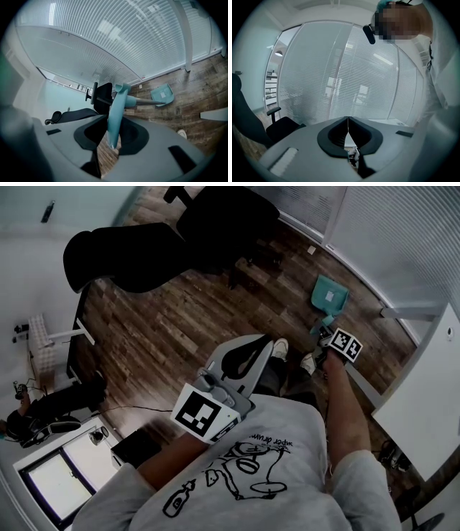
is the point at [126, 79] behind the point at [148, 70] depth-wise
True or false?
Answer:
True.
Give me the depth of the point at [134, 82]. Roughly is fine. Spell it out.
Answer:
Eighty-eight centimetres.
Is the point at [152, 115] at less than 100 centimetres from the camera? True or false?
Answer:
True.
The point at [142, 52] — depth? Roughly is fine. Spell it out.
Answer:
Forty-two centimetres.
